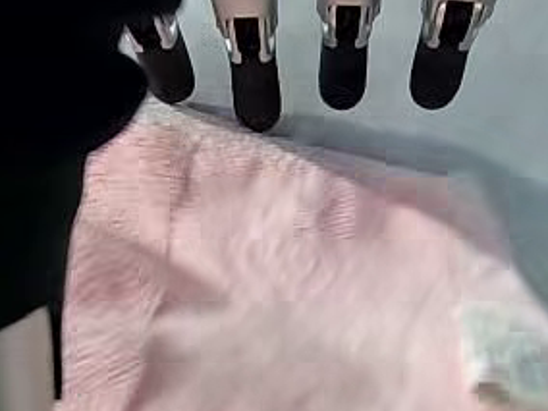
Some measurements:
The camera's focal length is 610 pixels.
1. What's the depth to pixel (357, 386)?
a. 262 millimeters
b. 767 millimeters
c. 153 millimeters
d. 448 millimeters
c
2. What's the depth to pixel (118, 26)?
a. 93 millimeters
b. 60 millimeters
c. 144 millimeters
b
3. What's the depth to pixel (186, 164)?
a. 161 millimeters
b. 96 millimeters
a
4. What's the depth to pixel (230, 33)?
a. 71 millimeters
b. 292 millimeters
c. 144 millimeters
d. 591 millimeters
c
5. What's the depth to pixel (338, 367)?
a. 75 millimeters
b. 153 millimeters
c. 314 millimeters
b
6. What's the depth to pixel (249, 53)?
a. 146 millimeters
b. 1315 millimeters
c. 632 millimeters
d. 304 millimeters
a
